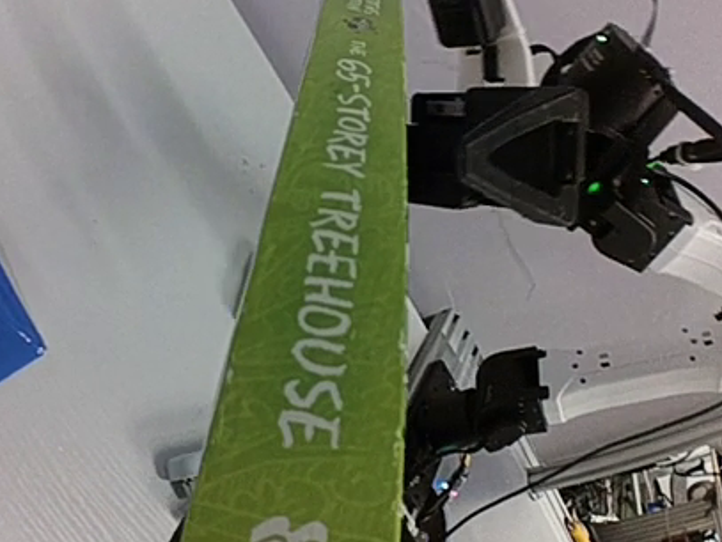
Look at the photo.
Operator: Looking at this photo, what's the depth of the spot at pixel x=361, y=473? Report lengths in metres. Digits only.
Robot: 0.070
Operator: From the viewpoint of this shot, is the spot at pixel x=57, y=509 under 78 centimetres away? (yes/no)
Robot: yes
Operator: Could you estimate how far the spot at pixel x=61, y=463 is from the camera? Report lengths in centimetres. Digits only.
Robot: 32.9
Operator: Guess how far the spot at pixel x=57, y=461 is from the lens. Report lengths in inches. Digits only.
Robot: 12.9
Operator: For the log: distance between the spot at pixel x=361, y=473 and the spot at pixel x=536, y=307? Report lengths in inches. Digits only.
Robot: 28.5
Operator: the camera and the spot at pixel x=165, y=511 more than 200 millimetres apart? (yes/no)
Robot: yes
